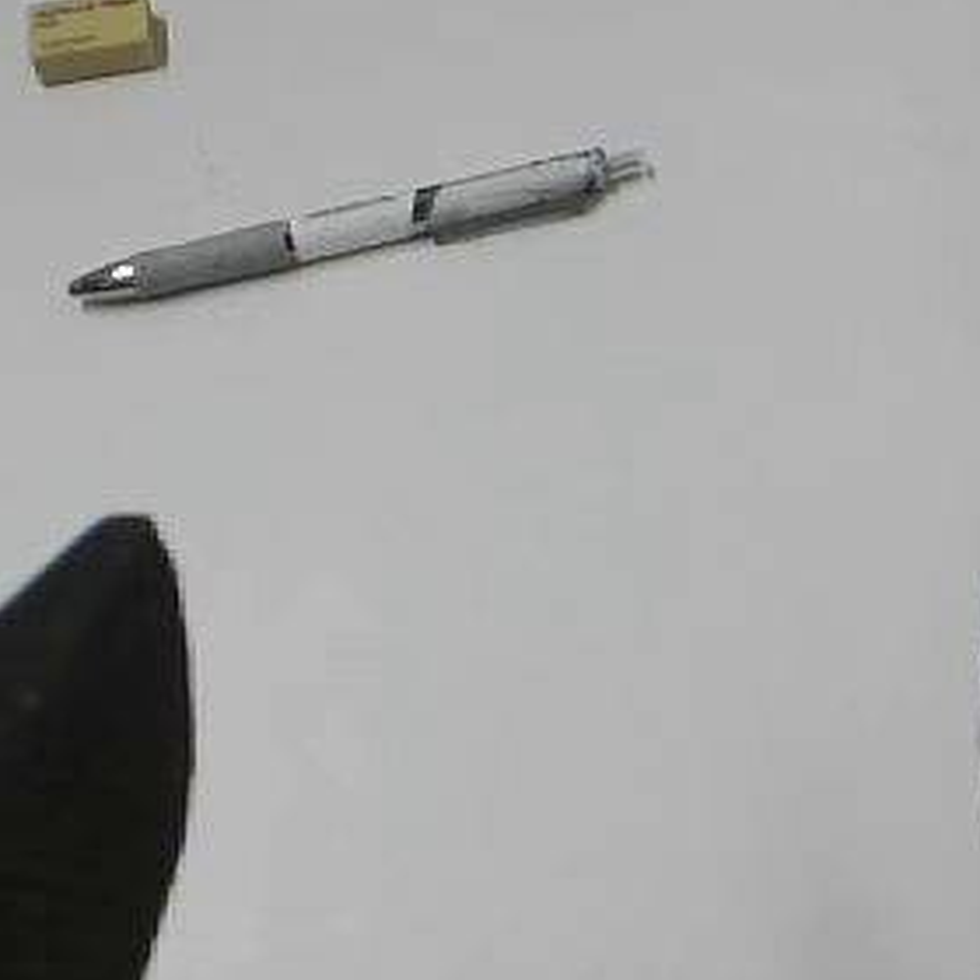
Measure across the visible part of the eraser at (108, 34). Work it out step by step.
Actual size: about 3.4 cm
Edge pixels: (34, 47), (161, 25)
Size in the image = sqrt((161 - 34)^2 + (47 - 25)^2) = 129 px
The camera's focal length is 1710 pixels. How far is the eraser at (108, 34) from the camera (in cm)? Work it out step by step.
Distance from the camera = focal length * actual size / size in the image = 1710 * 3.4 / 129 = 45.1 cm
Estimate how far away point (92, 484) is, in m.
0.389
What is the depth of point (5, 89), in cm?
46.4
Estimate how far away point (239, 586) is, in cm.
37.2
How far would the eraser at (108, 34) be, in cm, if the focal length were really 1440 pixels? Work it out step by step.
Distance from the camera = focal length * actual size / size in the image = 1440 * 3.4 / 129 = 38.0 cm
